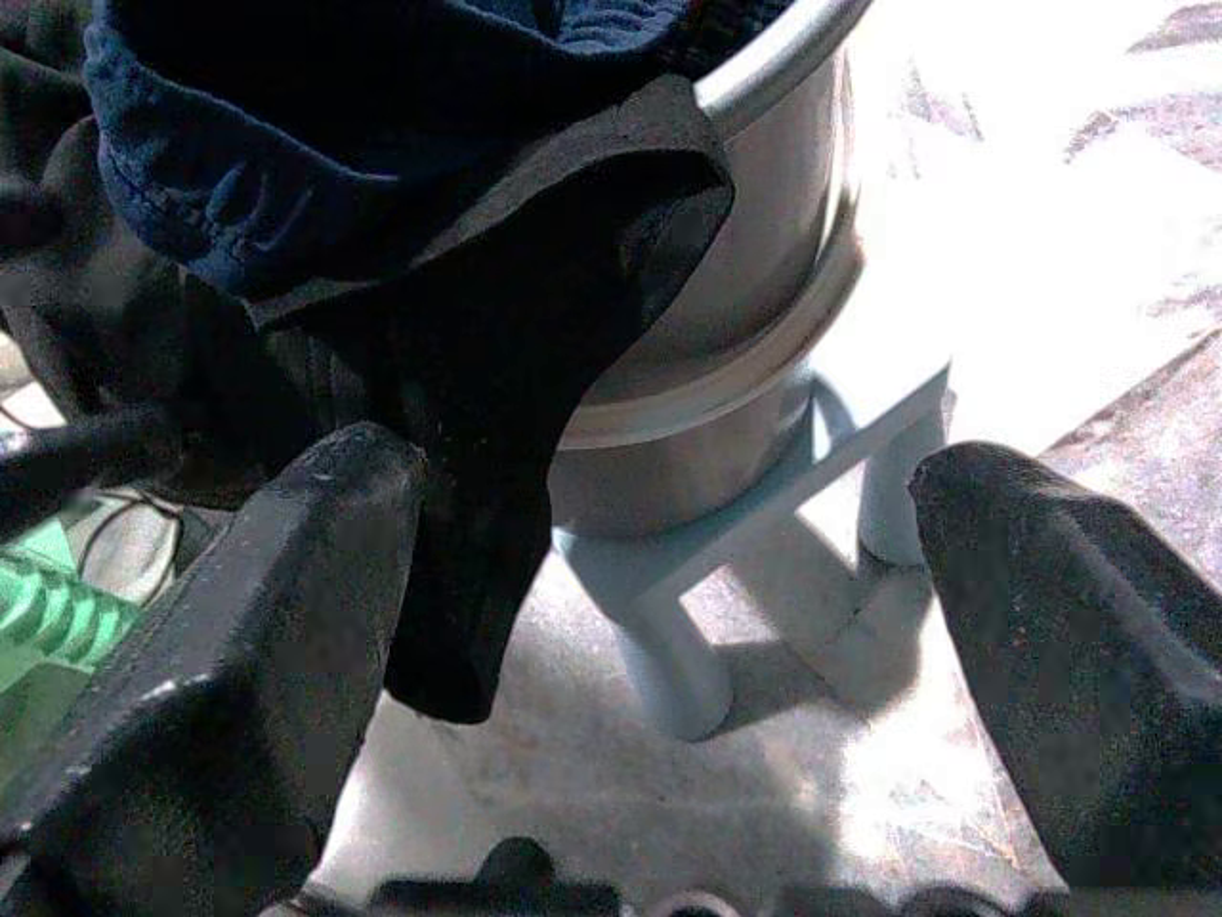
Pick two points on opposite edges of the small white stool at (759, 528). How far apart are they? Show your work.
Real size ≈ 28.7 cm
Edges: (621, 645), (947, 371)
Apparent size = √((947 − 621)² + (645 − 371)²) = 426 px
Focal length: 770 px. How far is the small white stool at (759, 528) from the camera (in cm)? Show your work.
Depth = focal length × real size ÷ apparent size = 770 × 28.7 ÷ 426 = 51.9 cm
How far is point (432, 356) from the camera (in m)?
0.212
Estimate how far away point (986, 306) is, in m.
0.790
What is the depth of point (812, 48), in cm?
21.8
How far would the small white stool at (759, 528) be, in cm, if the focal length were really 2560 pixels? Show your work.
Depth = focal length × real size ÷ apparent size = 2560 × 28.7 ÷ 426 = 172.5 cm
